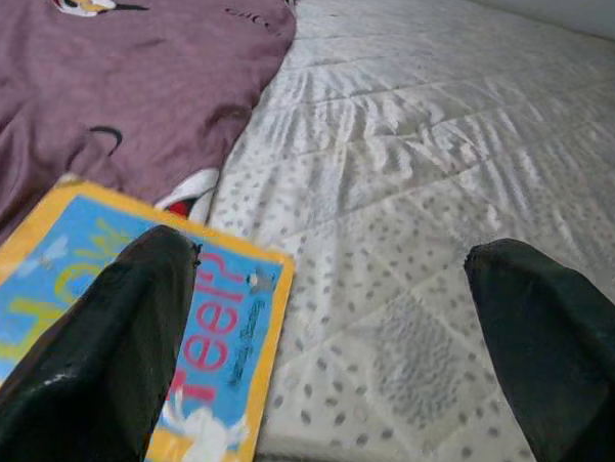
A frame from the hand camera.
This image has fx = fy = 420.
Prompt: How far back from the lens is the spot at <16, 234> in m? Number only.
Response: 0.273

Prompt: Tell me how far into the scene the spot at <363, 359> sits, measured from the camera. (Unit: m) Number only.
Response: 0.306

Prompt: If I'm looking through this camera, how far away is the spot at <552, 115> in m? Number only.
Response: 0.752

